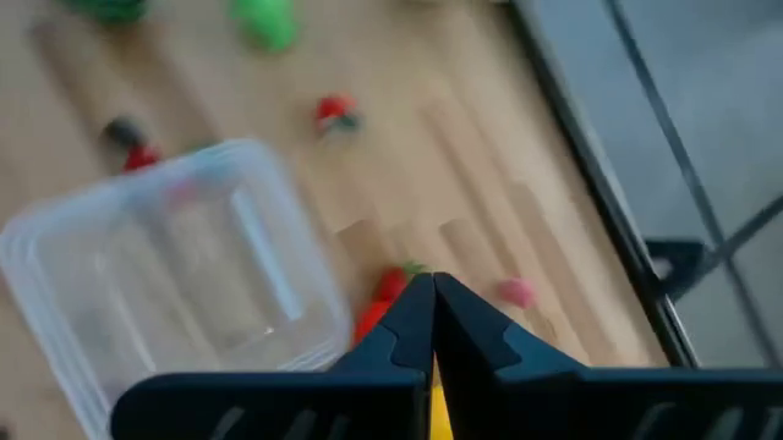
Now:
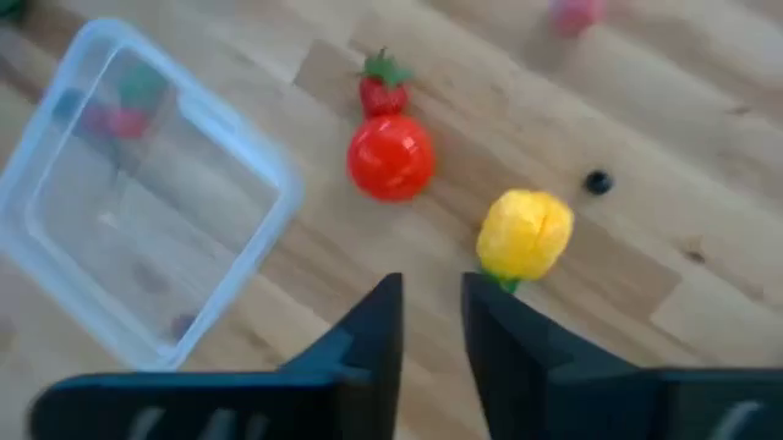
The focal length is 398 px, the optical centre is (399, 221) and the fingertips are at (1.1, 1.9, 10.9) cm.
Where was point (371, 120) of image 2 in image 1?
[375, 302]
